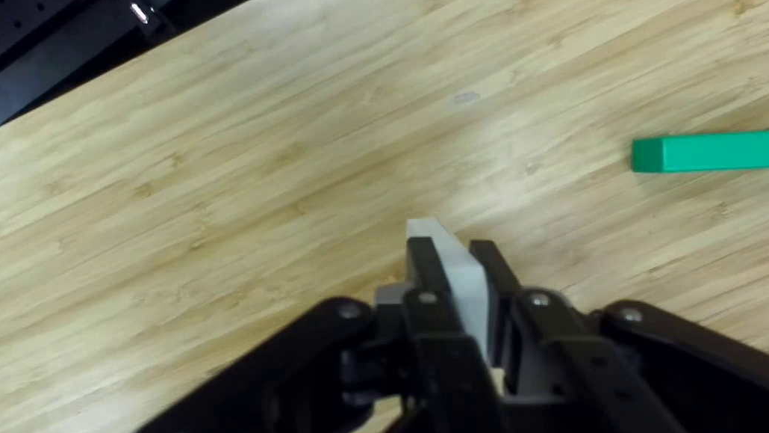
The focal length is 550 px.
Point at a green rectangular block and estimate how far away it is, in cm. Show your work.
Pixel: (745, 151)
Endpoints: (731, 132), (733, 170)
Size in the image = √((733 − 731)² + (170 − 132)²) = 38 px
True size ≈ 1.5 cm
Depth = focal length × true size / size in the image = 550 × 1.5 / 38 = 21.7 cm
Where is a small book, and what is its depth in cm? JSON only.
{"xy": [469, 289], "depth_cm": 14.9}
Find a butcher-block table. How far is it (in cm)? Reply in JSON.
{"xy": [215, 185], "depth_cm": 26.9}
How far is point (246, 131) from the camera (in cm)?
26.6
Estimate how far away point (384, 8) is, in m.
0.257
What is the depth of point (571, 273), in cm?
26.1
